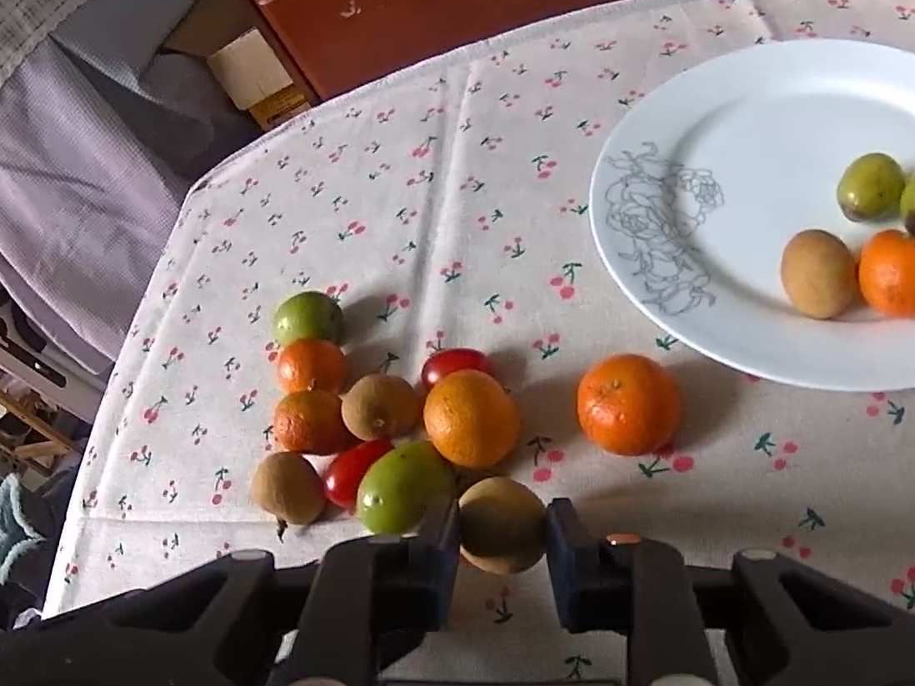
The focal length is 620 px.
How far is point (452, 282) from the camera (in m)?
0.274
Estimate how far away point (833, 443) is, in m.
0.170
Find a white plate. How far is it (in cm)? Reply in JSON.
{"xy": [731, 157], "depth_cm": 24.8}
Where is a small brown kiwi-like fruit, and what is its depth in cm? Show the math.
Pixel: (379, 408)
Edges: (379, 373), (383, 439)
Apparent size = √((383 - 379)² + (439 - 373)²) = 66 px
Physical size ≈ 2.5 cm
Distance from the camera = focal length · physical size / apparent size = 620 · 2.5 / 66 = 23.5 cm
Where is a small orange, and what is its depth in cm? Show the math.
Pixel: (629, 401)
Edges: (577, 405), (681, 405)
Apparent size = 681 - 577 = 104 px
Physical size ≈ 3.2 cm
Distance from the camera = focal length · physical size / apparent size = 620 · 3.2 / 104 = 19.1 cm
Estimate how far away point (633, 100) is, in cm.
30.1
